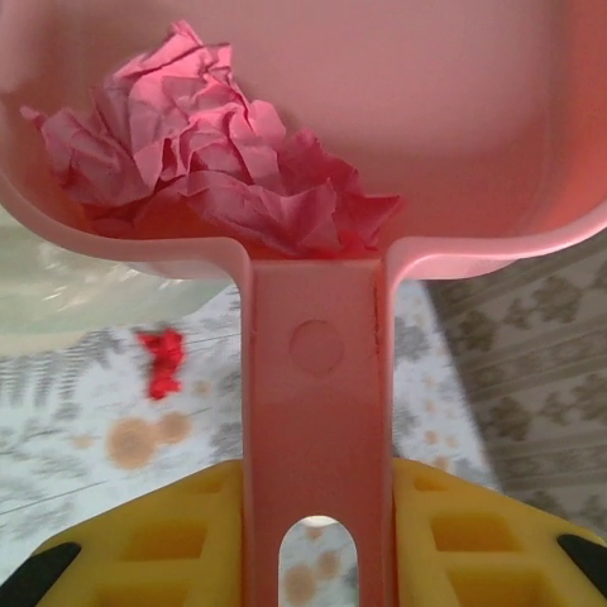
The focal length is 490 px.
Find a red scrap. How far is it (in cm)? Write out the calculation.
Pixel: (165, 347)
Edge pixels: (160, 334), (170, 393)
Span in pixels = √((170 - 160)² + (393 - 334)²) = 60 px
Physical span ≈ 6.0 cm
Distance from the camera = focal length · physical span / span in pixels = 490 · 6.0 / 60 = 49.0 cm
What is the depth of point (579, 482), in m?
0.661
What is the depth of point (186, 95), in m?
0.119
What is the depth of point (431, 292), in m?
0.843
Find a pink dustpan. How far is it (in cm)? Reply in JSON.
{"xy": [512, 116], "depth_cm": 12.2}
